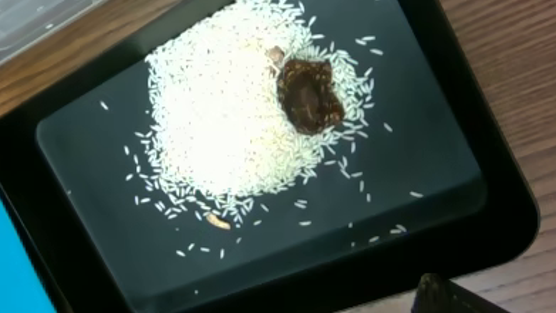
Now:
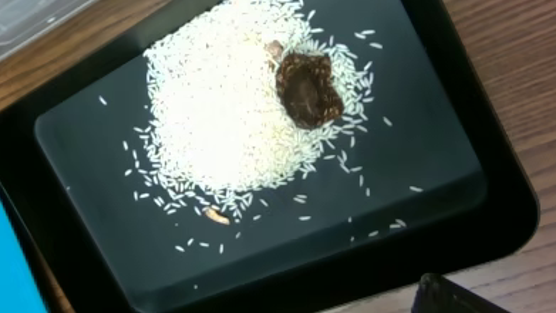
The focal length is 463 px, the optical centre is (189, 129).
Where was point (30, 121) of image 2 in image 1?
[32, 126]
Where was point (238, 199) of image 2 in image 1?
[238, 204]
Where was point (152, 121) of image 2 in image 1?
[154, 126]
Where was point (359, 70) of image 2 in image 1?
[359, 76]
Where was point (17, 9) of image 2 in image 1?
[18, 14]
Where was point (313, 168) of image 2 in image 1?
[314, 173]
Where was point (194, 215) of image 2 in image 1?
[194, 220]
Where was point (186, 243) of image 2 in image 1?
[187, 248]
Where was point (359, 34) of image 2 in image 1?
[359, 40]
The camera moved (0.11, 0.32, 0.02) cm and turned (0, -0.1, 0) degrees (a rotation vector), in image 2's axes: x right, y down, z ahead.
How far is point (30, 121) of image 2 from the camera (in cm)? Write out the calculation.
In image 1: (32, 126)
Lens distortion: small
With the camera's turn undone = (32, 126) rotated by (0, 0.1, 0) degrees = (33, 126)
Shift in y = 126 - 121 = 5 px, too small to triangulate
Depth: about 32.3 cm
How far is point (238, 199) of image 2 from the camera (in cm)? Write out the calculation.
In image 1: (238, 204)
Lens distortion: small
With the camera's turn undone = (238, 204) rotated by (0, 0.1, 0) degrees = (239, 204)
Shift in y = 204 - 199 = 5 px, too small to triangulate
Depth: about 29.4 cm
